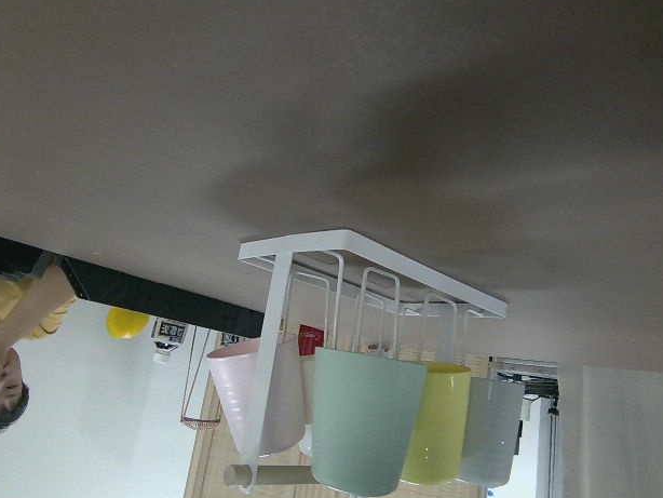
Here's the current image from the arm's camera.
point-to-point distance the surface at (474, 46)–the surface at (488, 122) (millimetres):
42
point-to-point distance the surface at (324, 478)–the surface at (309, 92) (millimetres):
233
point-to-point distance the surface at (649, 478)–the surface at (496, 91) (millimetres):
1385
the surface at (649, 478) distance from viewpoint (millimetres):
1193
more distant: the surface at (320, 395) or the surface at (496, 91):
surface at (320, 395)
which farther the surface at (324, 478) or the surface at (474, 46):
surface at (324, 478)
